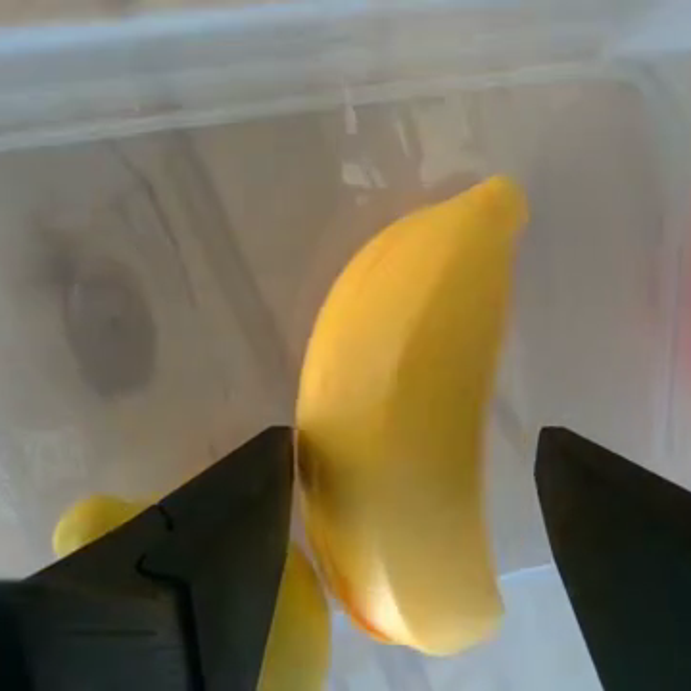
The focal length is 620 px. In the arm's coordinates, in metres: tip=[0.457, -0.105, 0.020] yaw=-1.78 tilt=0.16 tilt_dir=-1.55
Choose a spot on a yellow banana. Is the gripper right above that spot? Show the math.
Yellow banana: at (405, 423)
Spot straight below the gripper: (429, 460)
Error right in the image ≈ -0.006 m
Error up in the image ≈ 0.010 m
Image right, in the arm's axes = (cos(yaw), sin(yaw)) = (cos(-1.78), sin(-1.78)) = (-0.208, -0.978)
Image up, in the arm's axes = (-sin(yaw), cos(yaw)) = (0.978, -0.208)
Move = error right × image right + error up × image up = -0.006 × (-0.208, -0.978) + 0.010 × (0.978, -0.208) = (0.011, 0.004) m
New position = tip + move = (0.457, -0.105) + (0.011, 0.004) = (0.468, -0.101) m
Distance to move = √(0.011² + 0.004²) = 0.012 m
Lined up (within 0.02 m)? 0.012 < 0.02, so yes
